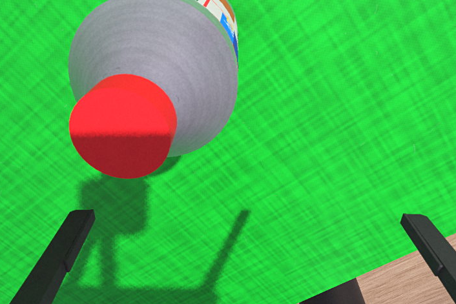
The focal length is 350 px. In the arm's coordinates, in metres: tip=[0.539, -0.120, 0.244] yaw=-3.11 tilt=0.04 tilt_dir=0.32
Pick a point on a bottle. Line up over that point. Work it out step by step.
Bottle: pixel (163, 58)
Going straight down, the gripper lands at: (243, 80)
Offset right in the image ~ -0.030 m
Offset up in the image ~ 0.049 m
Image right, in the arm's axes = (cos(yaw), sin(yaw)) = (cos(-3.11), sin(-3.11)) = (-1.000, -0.032)
Image up, in the arm's axes = (-sin(yaw), cos(yaw)) = (0.032, -1.000)
Move = offset right * image right + offset up * image up = -0.030 * (-1.000, -0.032) + 0.049 * (0.032, -1.000) = (0.032, -0.048) m
New position = tip + move = (0.539, -0.120) + (0.032, -0.048) = (0.571, -0.168) m
Length of the move = sqrt(0.032**2 + (-0.048)**2) = 0.058 m
Lined up already (within 0.02 m)? 0.058 >= 0.02, so no
